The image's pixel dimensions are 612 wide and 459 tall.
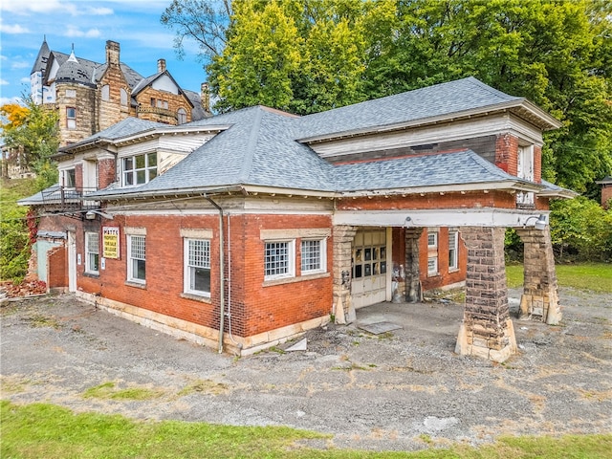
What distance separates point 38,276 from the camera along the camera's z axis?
1956 cm

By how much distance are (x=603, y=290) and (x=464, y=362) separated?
14.6 metres

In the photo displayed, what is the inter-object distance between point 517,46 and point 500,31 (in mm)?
1480

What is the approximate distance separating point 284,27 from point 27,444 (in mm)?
27112

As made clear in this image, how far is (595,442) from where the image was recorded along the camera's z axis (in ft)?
19.5

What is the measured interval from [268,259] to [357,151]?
513 centimetres

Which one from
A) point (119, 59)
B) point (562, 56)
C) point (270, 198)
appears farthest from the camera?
point (119, 59)

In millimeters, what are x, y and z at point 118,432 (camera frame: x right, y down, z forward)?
(-3102, 3355, 6207)

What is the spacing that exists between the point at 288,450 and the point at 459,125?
9298mm

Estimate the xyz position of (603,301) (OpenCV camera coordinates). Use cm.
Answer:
(1297, 314, 1638)

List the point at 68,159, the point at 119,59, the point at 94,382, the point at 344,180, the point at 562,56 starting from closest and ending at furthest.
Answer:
the point at 94,382 → the point at 344,180 → the point at 68,159 → the point at 562,56 → the point at 119,59

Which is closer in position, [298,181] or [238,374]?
[238,374]

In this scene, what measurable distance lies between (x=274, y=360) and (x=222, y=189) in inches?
177

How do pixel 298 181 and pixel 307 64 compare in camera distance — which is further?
pixel 307 64

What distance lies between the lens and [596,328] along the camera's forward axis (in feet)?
40.4

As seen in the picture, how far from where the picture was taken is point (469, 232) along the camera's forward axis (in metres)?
9.39

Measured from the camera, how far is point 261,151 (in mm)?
11711

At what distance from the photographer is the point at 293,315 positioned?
36.3 ft

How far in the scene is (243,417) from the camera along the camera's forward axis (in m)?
6.73

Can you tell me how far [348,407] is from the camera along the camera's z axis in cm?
711

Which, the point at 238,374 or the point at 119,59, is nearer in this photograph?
the point at 238,374

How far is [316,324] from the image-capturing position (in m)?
11.8

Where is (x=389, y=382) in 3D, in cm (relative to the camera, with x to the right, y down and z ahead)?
(182, 334, 819)
